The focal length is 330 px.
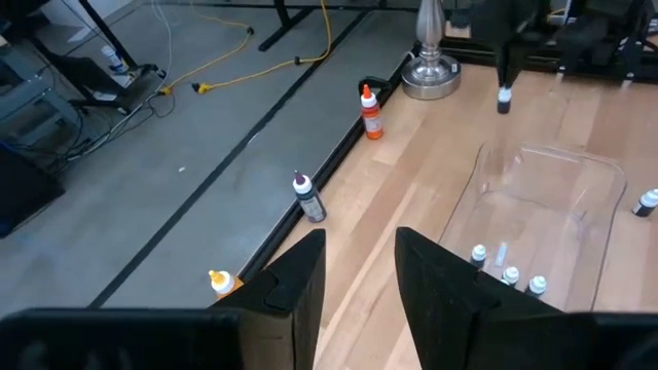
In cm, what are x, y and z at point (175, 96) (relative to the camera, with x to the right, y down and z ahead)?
(-138.2, -81.1, 291.4)

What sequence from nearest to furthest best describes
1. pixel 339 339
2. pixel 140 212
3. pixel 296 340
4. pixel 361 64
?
pixel 296 340 → pixel 339 339 → pixel 140 212 → pixel 361 64

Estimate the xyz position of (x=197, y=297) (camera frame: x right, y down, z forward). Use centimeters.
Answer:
(-63.5, 51.7, 156.6)

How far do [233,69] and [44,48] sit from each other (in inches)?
56.71

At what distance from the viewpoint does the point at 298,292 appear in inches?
2.56

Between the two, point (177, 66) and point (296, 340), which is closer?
point (296, 340)

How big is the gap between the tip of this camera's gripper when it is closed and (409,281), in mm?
22

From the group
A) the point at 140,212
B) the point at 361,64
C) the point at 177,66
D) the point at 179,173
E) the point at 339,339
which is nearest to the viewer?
the point at 339,339

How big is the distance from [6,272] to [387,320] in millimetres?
2520

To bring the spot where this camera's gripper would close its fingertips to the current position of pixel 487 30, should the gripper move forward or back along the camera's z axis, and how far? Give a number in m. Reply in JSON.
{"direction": "forward", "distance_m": 0.282}

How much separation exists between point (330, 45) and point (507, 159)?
2560mm

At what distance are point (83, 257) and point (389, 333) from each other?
210.4cm

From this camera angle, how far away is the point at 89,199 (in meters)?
2.245

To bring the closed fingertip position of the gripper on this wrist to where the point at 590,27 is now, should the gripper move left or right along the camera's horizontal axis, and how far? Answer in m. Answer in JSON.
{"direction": "right", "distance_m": 0.271}

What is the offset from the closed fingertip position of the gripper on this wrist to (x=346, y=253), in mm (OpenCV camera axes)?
(13, 86, 425)

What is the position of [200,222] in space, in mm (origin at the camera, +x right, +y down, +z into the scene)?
(-742, 194, 1876)

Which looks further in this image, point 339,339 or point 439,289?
point 339,339

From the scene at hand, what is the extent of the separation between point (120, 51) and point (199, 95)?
1048 mm

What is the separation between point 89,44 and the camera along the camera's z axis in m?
3.466

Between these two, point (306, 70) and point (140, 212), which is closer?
point (140, 212)

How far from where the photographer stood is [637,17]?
21.88 inches

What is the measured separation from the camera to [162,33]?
392.4 cm

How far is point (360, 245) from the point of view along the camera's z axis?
0.539 meters

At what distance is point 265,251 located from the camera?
1.822ft

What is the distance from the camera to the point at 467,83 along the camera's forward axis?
28.42 inches

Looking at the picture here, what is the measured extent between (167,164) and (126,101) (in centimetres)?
116.0

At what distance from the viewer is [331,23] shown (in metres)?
3.102
